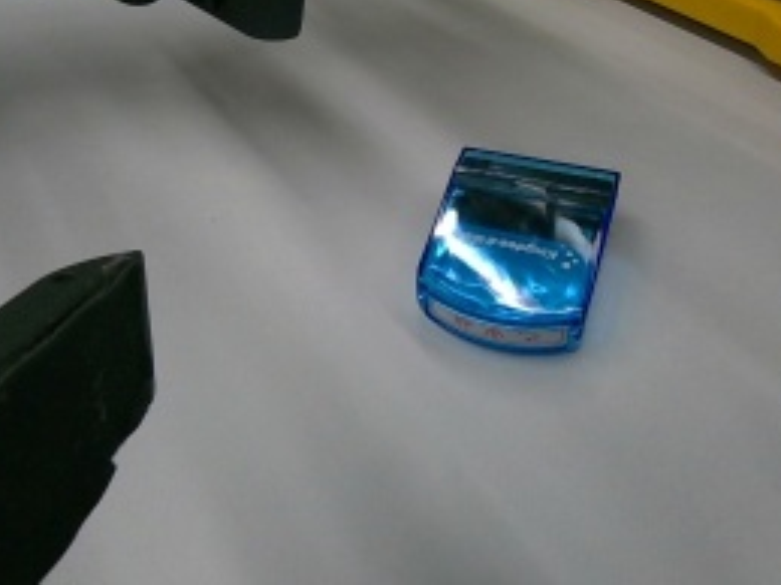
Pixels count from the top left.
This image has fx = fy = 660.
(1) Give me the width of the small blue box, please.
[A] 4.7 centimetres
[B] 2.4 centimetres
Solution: A
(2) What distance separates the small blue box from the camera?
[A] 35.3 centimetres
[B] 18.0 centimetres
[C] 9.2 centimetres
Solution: B
